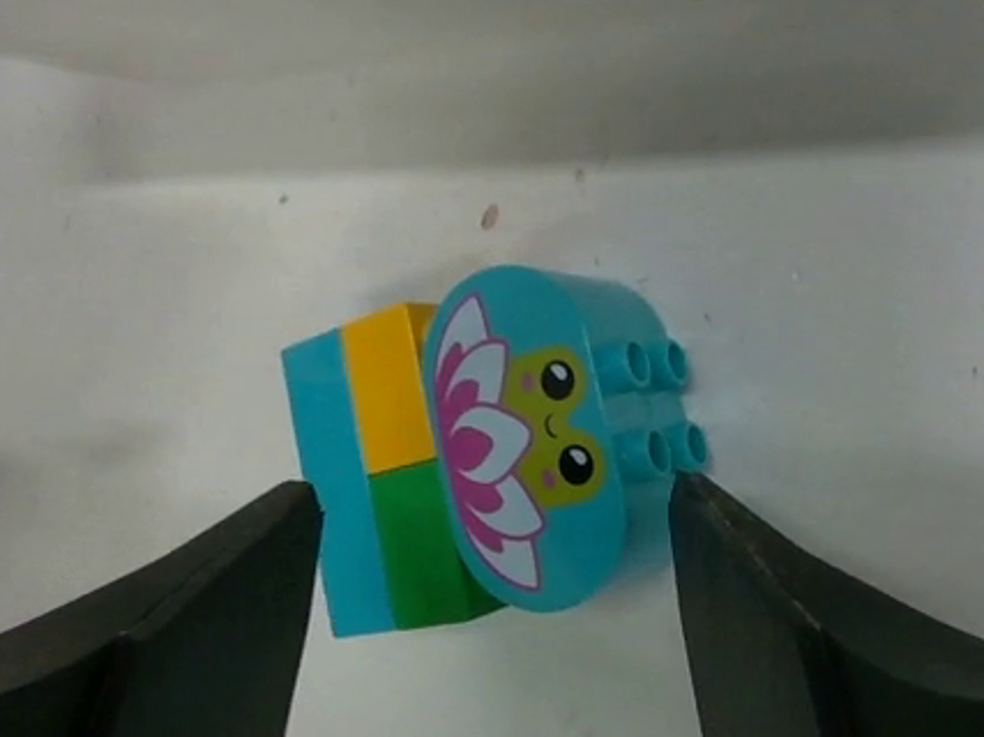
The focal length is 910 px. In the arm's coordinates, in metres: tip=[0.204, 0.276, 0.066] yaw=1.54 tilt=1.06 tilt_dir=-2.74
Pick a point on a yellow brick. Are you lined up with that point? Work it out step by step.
Yellow brick: pixel (379, 344)
Going straight down, the gripper lands at: (548, 490)
Error right in the image ≈ -0.039 m
Error up in the image ≈ 0.028 m
Image right, in the arm's axes = (cos(yaw), sin(yaw)) = (cos(1.54), sin(1.54)) = (0.031, 1.000)
Image up, in the arm's axes = (-sin(yaw), cos(yaw)) = (-1.000, 0.031)
Move = error right * image right + error up * image up = -0.039 * (0.031, 1.000) + 0.028 * (-1.000, 0.031) = (-0.029, -0.038) m
New position = tip + move = (0.204, 0.276) + (-0.029, -0.038) = (0.175, 0.238) m
Length of the move = sqrt((-0.029)^2 + (-0.038)^2) = 0.048 m
Lined up (within 0.02 m)? 0.048 >= 0.02, so no
